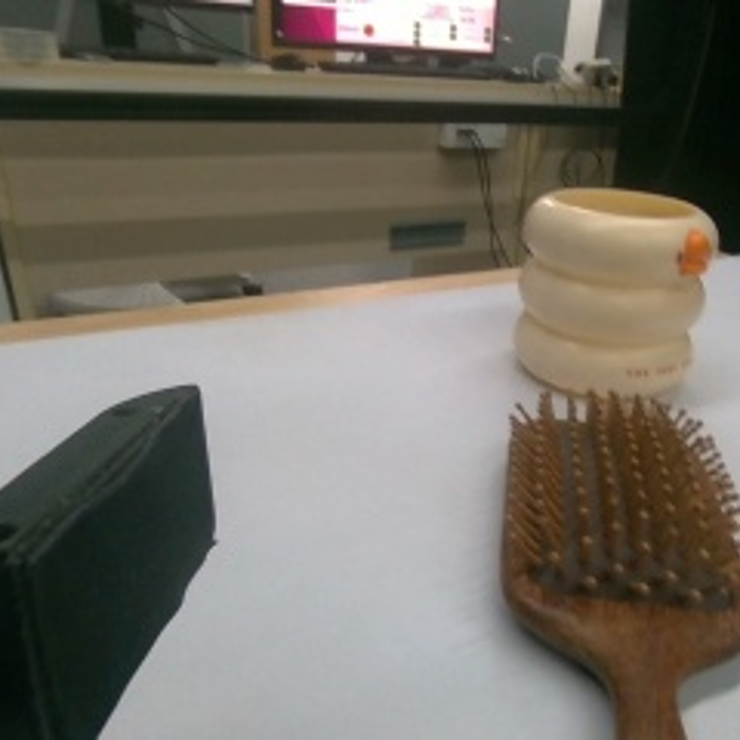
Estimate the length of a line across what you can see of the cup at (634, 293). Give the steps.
Physical size: about 9.6 cm
Edges: (518, 285), (703, 298)
Size in the image = sqrt((703 - 518)^2 + (298 - 285)^2) = 185 px
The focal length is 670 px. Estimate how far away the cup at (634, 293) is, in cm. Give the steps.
Distance = focal length * physical size / size in the image = 670 * 9.6 / 185 = 34.8 cm
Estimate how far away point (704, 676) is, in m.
0.198
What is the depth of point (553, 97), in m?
1.540
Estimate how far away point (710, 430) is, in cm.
33.8
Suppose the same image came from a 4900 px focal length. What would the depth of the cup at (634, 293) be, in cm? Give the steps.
Distance = focal length * physical size / size in the image = 4900 * 9.6 / 185 = 254.3 cm
